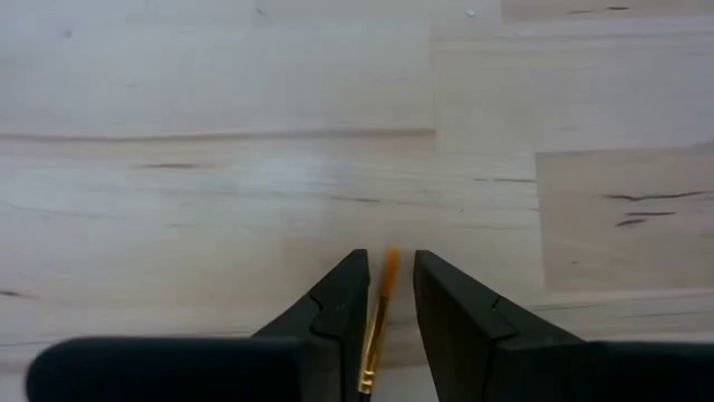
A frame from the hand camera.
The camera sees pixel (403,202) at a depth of 0.103 meters.
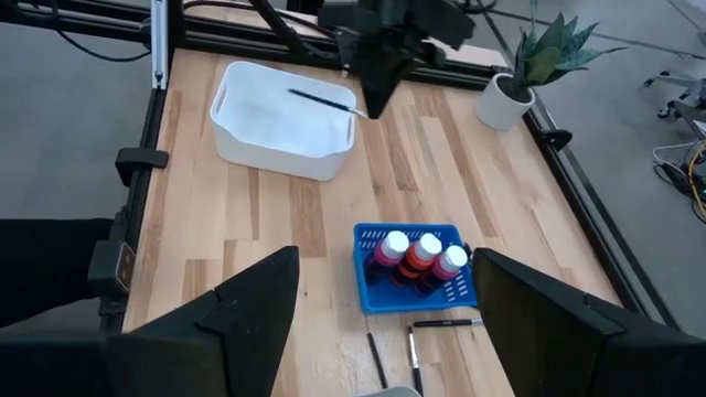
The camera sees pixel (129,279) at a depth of 0.392 meters.
